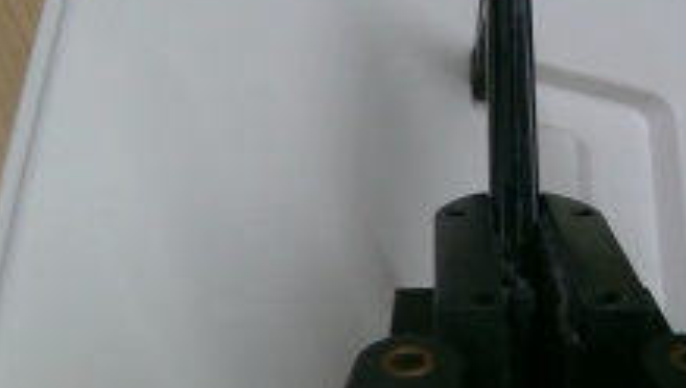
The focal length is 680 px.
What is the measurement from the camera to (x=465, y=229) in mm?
99

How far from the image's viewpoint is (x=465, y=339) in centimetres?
7.7

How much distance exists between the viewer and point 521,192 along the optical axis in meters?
0.106

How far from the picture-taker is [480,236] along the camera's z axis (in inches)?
3.70

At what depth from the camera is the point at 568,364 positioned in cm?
7.4

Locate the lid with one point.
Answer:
(249, 142)

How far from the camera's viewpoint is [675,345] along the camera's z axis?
0.069m

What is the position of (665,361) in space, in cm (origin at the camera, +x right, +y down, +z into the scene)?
(3.4, 1.8, 6.7)

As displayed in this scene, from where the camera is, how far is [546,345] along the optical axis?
0.085m

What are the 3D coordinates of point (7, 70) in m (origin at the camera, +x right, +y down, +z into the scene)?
(-0.117, -0.044, 0.265)

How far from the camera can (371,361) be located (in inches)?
2.83
